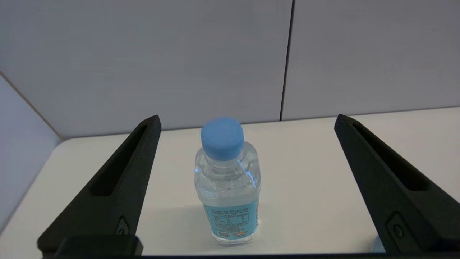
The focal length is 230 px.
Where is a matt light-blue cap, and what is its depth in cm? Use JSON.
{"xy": [222, 137], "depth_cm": 17.0}
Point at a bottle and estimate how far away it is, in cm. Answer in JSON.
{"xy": [227, 171], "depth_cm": 18.4}
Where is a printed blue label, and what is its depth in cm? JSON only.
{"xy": [234, 219], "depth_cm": 22.1}
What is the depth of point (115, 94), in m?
0.36
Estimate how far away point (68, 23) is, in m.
0.28
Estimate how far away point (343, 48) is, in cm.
33.1
